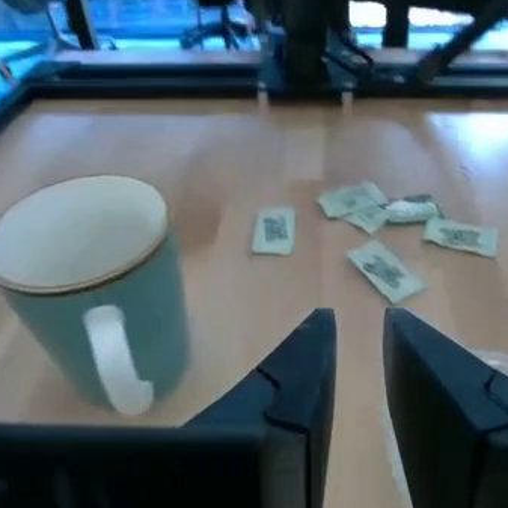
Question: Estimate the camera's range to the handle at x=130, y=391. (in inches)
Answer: 8.9 inches

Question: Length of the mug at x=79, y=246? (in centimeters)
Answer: 13.9 centimeters

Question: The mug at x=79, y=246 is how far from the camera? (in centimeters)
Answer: 24.4 centimeters

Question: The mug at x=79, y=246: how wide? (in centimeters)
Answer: 8.9 centimeters

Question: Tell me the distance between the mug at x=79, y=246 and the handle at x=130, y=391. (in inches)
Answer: 3.0 inches

